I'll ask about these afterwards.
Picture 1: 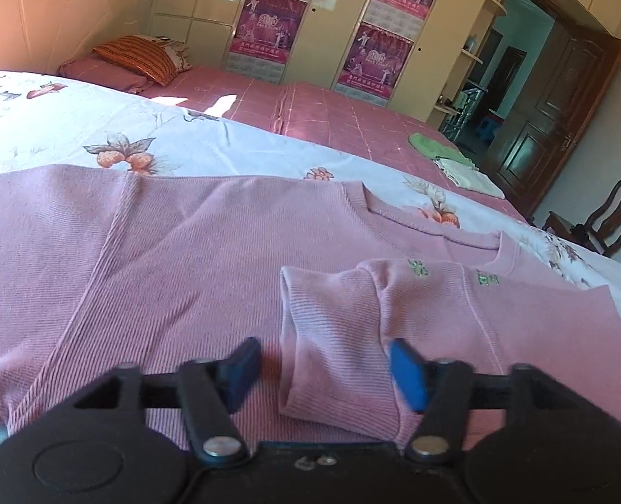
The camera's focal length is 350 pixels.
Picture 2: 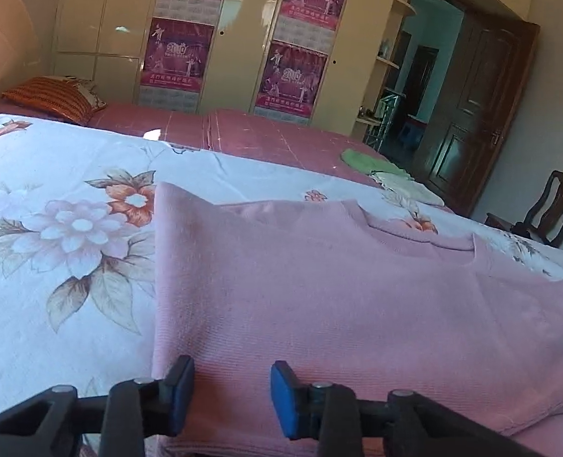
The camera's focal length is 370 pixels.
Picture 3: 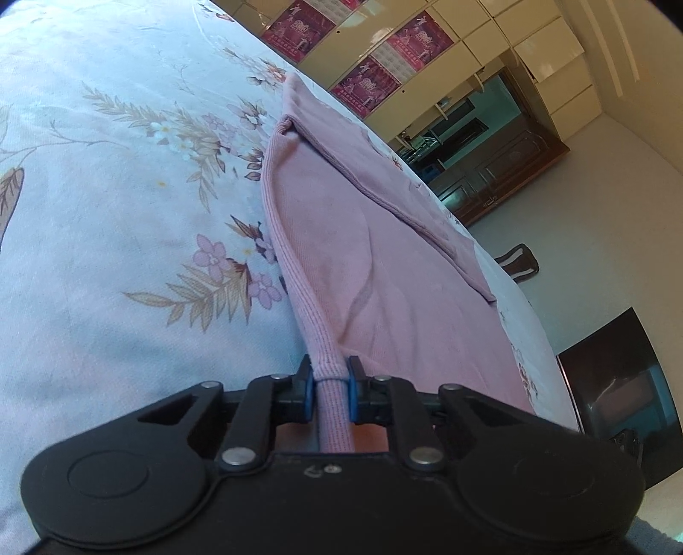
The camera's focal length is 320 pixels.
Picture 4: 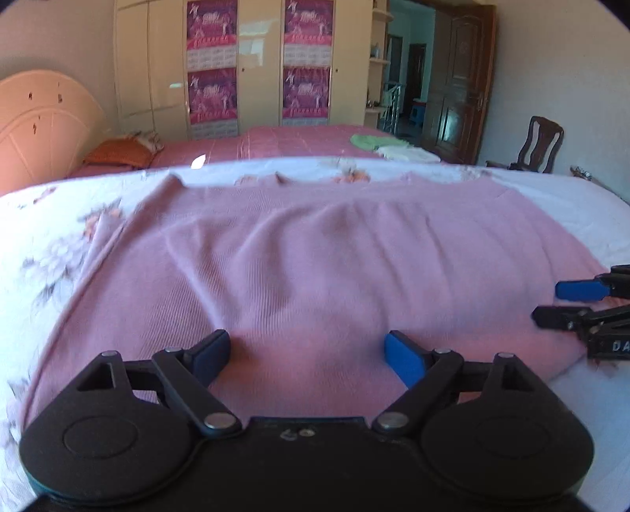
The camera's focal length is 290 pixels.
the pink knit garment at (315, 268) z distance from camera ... 0.21 m.
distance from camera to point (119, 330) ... 0.15 m.
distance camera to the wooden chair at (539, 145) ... 1.75 m.
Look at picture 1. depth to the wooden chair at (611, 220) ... 1.85 m.
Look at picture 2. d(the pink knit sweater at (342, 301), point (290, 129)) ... 1.67 m.
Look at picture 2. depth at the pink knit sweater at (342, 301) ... 0.22 m.
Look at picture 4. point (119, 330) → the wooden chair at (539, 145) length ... 2.83 m.
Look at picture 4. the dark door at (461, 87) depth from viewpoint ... 2.37 m.
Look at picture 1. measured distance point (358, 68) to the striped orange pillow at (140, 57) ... 1.44 m.
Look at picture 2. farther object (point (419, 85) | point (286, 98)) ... Point (419, 85).
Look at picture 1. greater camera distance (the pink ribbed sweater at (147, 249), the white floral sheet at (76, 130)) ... The white floral sheet.
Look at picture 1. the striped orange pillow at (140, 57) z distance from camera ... 1.21 m.
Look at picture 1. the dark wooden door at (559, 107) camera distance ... 2.35 m.
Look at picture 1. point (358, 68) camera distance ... 2.13 m.
